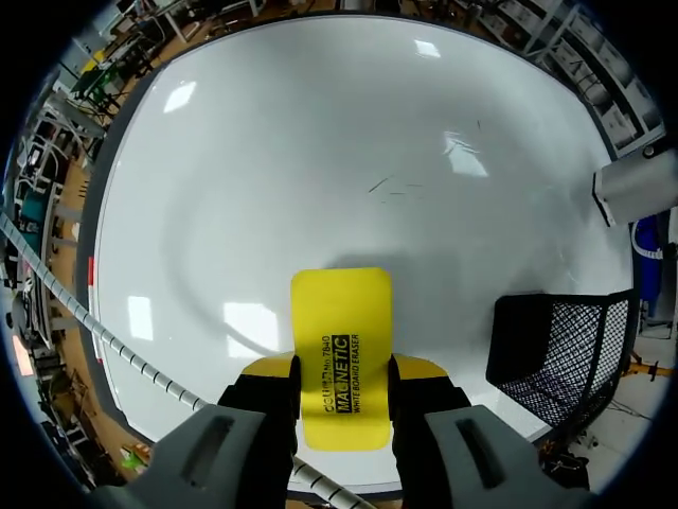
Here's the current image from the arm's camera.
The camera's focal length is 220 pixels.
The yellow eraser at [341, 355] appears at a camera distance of 9.3 centimeters.
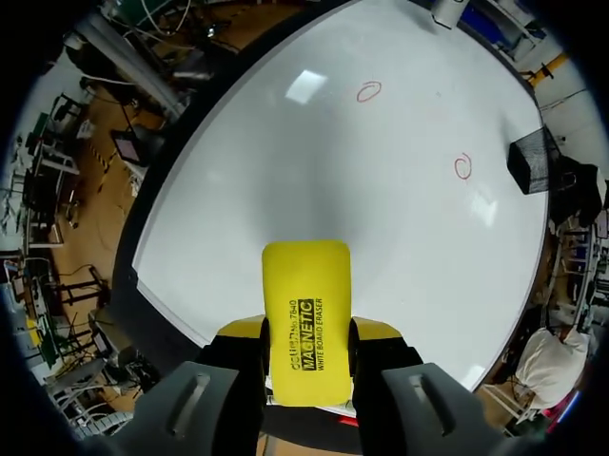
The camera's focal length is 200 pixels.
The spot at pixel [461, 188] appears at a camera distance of 18.8 centimeters.
